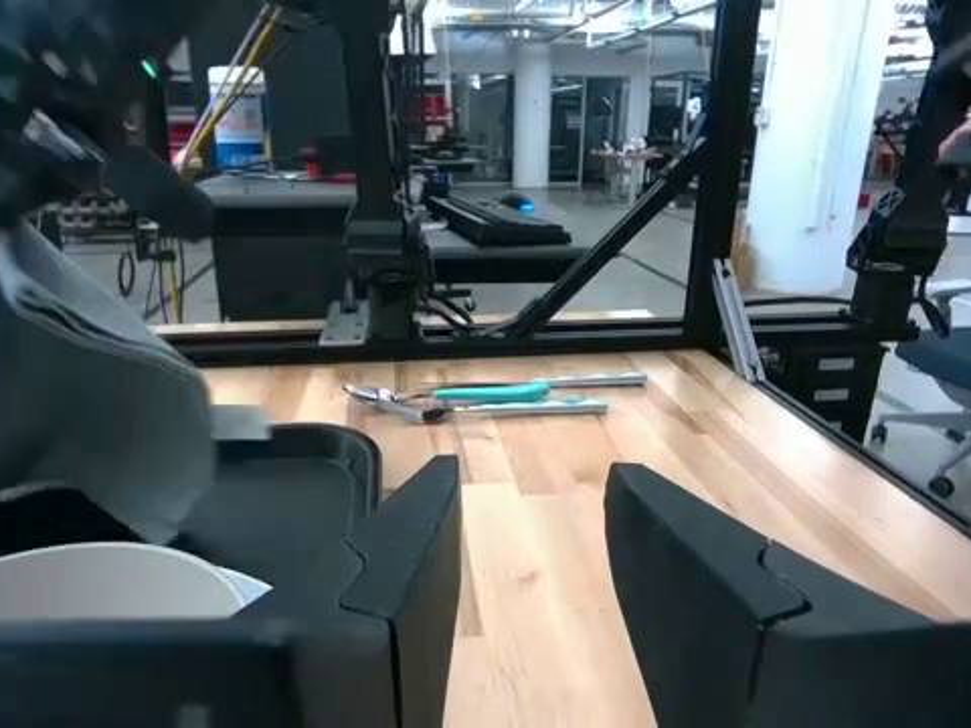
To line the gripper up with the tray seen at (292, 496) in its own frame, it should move 13.9 centimetres left and 18.4 centimetres down.
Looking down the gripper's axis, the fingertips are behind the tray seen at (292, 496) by 30.3 centimetres.
